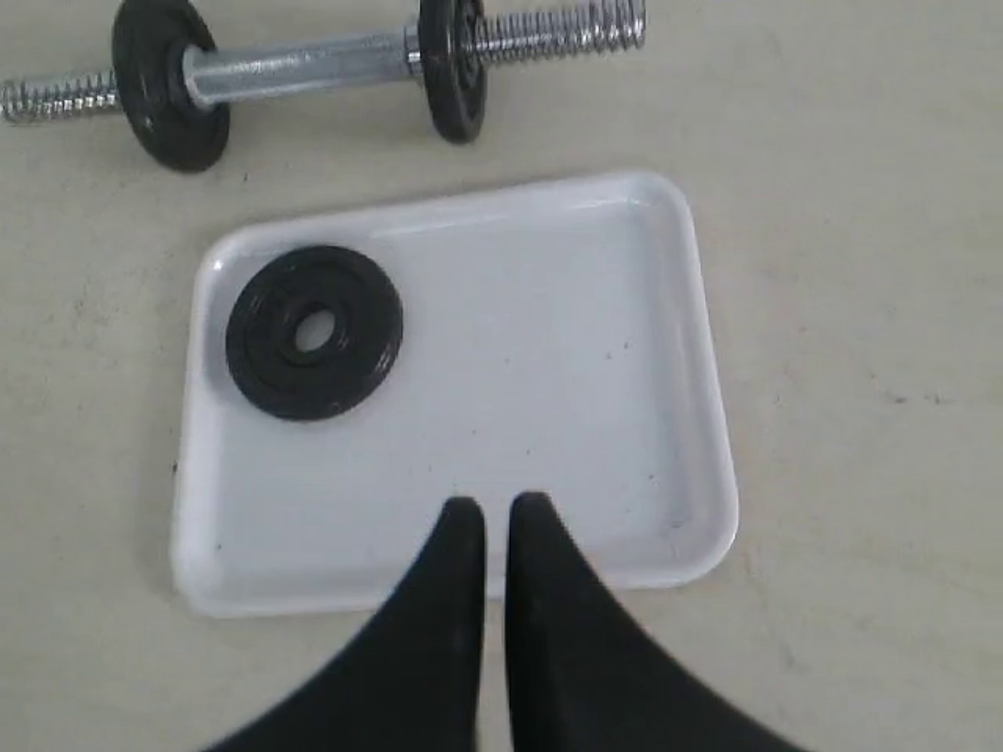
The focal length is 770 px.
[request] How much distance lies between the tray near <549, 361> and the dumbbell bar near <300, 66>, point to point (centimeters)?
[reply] 20.3 centimeters
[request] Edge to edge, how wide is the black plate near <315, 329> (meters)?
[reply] 0.093 meters
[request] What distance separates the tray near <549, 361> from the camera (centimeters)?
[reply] 38.1 centimeters
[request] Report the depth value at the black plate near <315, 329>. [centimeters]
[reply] 40.7 centimeters
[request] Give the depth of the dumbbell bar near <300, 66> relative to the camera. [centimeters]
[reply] 40.8 centimeters
